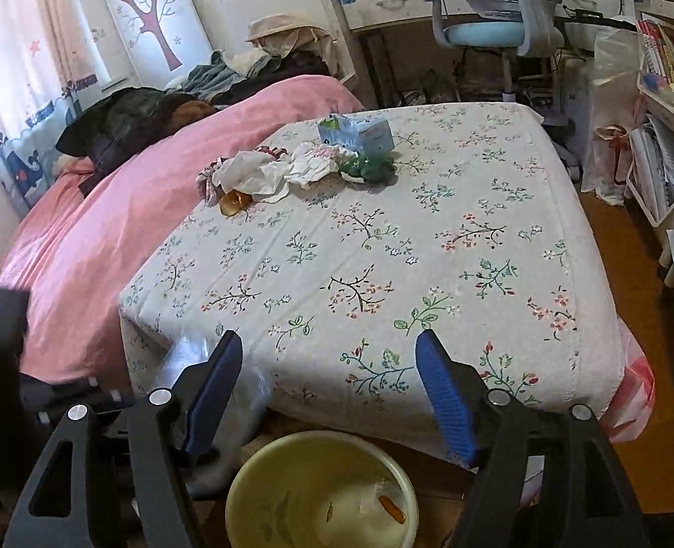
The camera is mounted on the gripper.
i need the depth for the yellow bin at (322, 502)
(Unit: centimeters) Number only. 44.1
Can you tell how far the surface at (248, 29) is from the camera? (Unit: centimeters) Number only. 93.4
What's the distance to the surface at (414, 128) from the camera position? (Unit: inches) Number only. 16.8
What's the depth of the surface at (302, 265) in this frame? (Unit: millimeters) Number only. 273
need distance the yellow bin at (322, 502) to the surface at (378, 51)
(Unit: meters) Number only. 1.791
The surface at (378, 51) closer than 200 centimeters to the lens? yep
